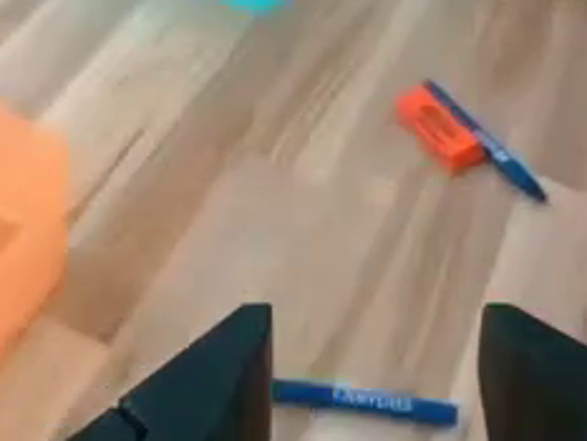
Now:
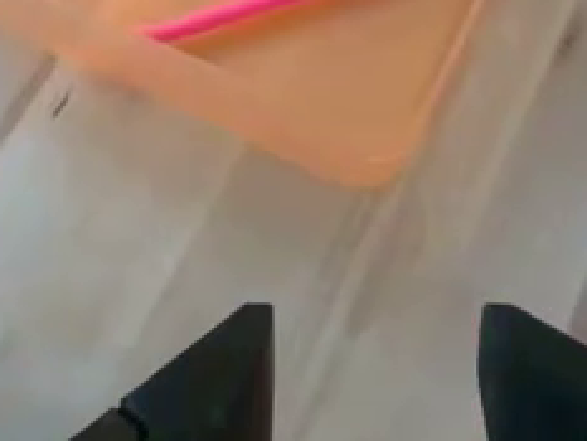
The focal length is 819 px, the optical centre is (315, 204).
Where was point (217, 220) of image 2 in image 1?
out of view
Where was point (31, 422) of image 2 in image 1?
out of view
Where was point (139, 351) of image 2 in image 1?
out of view
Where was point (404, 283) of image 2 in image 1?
out of view
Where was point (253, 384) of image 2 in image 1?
on the gripper
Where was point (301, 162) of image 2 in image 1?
out of view
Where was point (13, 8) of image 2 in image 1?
out of view
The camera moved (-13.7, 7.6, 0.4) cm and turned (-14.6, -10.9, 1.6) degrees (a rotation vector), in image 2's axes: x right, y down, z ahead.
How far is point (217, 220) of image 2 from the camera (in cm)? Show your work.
Match in image 1: out of view, so can't triangulate
Depth ≈ 31.0 cm
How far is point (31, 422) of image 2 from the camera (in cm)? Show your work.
Match in image 1: out of view, so can't triangulate
Depth ≈ 28.7 cm
